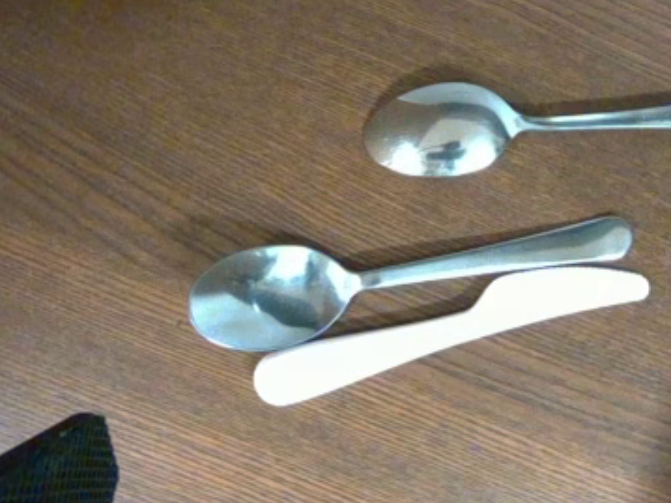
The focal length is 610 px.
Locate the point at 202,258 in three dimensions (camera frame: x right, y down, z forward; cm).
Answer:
(-5.6, 0.3, 26.8)

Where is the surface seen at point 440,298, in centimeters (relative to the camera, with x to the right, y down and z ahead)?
(4.6, 2.0, 26.3)

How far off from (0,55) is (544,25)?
0.246 meters

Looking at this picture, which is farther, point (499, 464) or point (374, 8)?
point (374, 8)

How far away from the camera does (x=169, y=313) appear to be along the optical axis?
0.266m

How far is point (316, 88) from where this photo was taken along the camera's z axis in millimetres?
274

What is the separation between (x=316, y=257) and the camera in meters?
0.257

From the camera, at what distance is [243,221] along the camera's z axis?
0.883 feet

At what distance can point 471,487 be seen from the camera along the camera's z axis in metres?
0.255

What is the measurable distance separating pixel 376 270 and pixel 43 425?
0.490 ft

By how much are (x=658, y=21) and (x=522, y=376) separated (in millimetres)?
183

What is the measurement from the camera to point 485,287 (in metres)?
0.262

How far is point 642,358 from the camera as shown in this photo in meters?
0.257

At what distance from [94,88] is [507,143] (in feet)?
0.605

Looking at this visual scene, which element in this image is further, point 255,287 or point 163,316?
point 163,316

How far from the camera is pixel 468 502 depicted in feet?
0.834

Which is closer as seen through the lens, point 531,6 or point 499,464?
point 499,464

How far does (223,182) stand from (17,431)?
0.130 meters

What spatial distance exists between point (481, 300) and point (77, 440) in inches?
7.68

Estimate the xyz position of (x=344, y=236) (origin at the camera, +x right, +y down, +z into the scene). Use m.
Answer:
(0.005, -0.007, 0.267)

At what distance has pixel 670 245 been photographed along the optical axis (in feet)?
0.859
